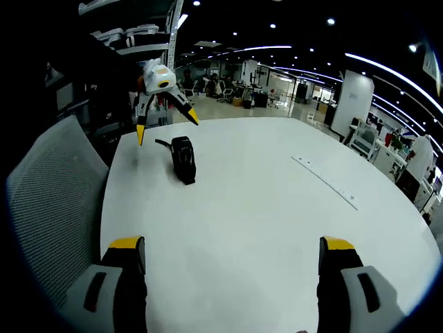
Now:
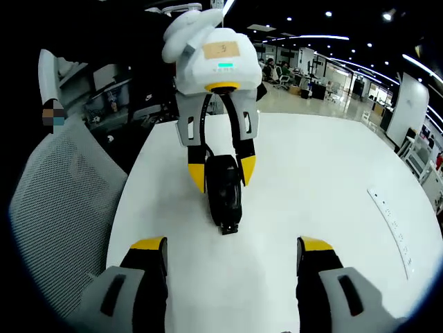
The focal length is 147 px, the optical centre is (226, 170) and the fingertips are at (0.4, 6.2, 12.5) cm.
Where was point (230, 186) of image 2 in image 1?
[187, 149]
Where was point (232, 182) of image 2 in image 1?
[188, 146]
